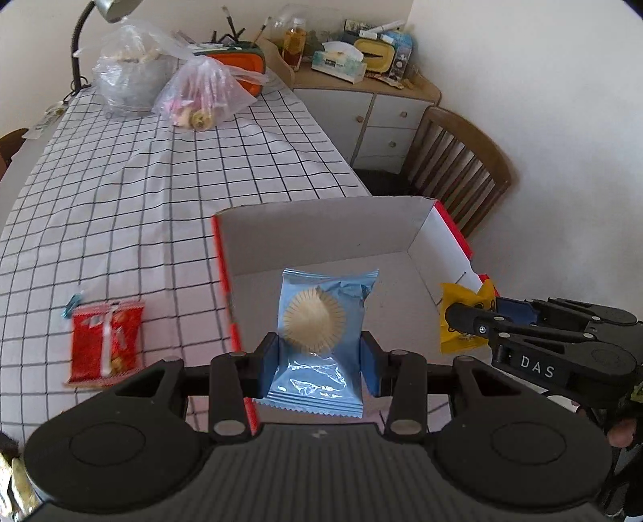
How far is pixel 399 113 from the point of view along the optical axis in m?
0.952

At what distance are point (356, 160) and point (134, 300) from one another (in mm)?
959

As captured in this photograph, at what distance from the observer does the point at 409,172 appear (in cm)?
117.0

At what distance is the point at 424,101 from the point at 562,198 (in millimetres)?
599

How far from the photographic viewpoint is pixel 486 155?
0.822 m

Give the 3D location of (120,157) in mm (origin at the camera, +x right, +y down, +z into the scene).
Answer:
(-387, -215, 467)

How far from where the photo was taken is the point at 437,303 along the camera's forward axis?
39.7 cm

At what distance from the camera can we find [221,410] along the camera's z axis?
0.215ft

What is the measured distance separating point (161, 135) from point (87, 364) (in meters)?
0.478

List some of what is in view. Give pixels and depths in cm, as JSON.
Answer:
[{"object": "black grid", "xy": [160, 192], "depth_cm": 42.7}, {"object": "round fluted cake", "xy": [321, 337], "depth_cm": 13.6}, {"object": "red foil snack packet", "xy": [107, 345], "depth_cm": 24.7}, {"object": "orange lidded container", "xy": [241, 63], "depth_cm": 54.6}, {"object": "small blue clip", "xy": [71, 306], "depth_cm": 27.9}]

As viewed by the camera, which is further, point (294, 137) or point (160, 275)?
point (294, 137)

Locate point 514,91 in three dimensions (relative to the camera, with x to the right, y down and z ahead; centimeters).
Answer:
(61.9, -55.8, 67.8)

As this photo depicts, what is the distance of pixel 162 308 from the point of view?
0.320 metres

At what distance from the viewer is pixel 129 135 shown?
0.514 metres

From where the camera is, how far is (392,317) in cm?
37.9

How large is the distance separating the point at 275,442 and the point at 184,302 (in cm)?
31.5

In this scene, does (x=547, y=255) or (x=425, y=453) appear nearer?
(x=425, y=453)

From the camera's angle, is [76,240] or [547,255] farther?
[547,255]
